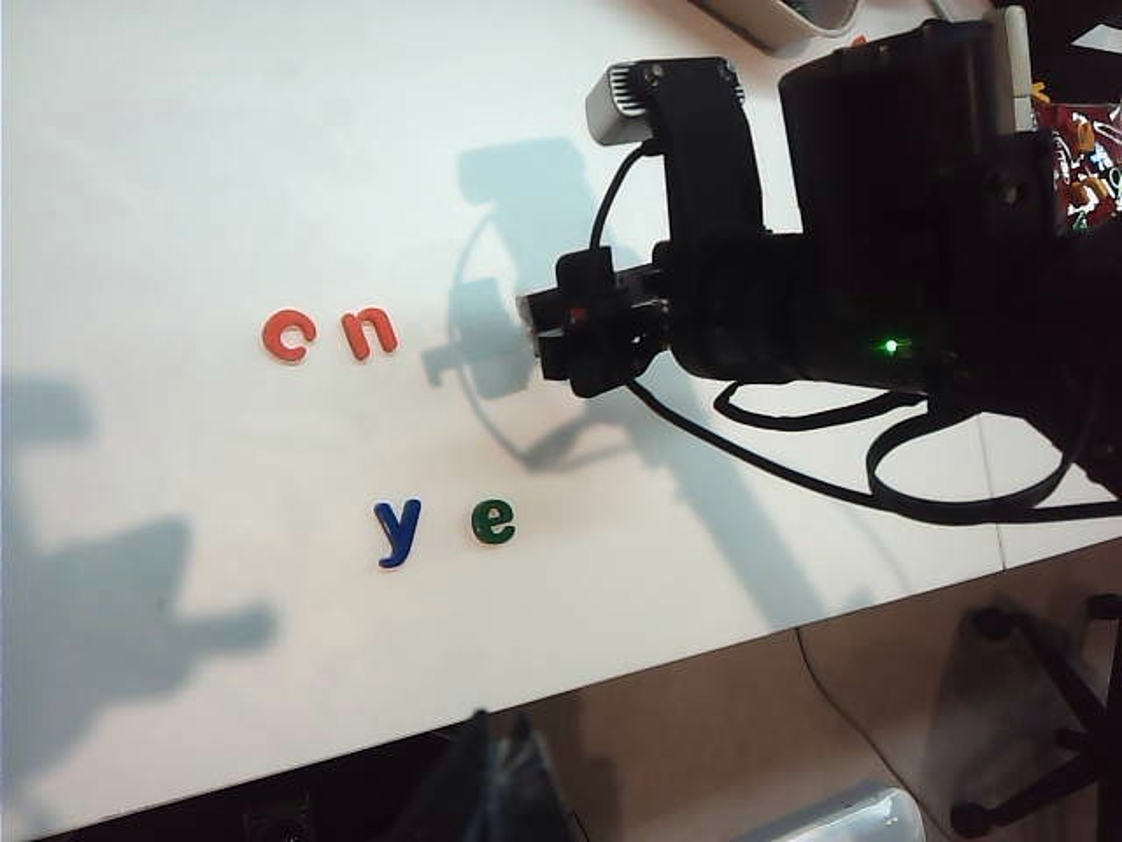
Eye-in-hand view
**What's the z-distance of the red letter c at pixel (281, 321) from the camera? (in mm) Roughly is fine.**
385

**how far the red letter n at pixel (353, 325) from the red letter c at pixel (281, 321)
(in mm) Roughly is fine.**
34

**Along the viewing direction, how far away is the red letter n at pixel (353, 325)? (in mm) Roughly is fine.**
400

